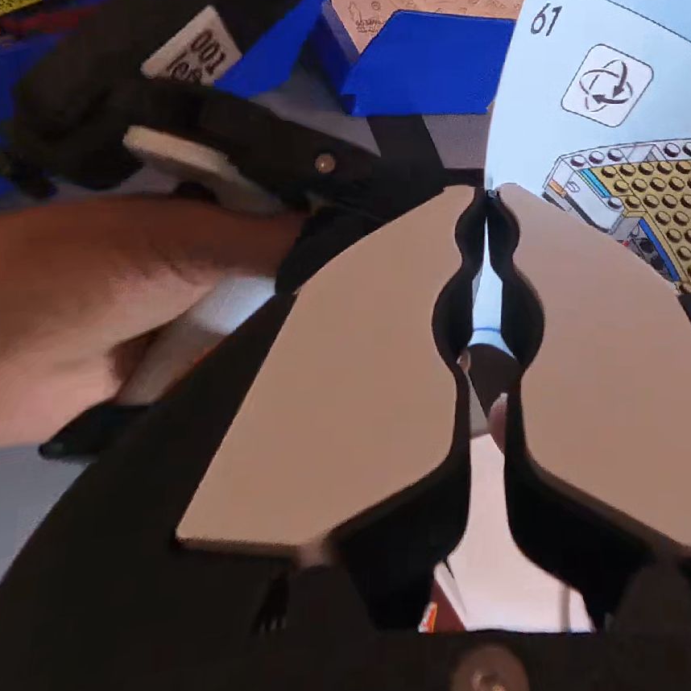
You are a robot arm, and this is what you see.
The distance between the lens and point (x=212, y=55) is 232 millimetres.
From where the picture was taken, point (x=668, y=45) is about 115 millimetres away.
Measured from the camera, point (x=494, y=349) is 388 millimetres away.
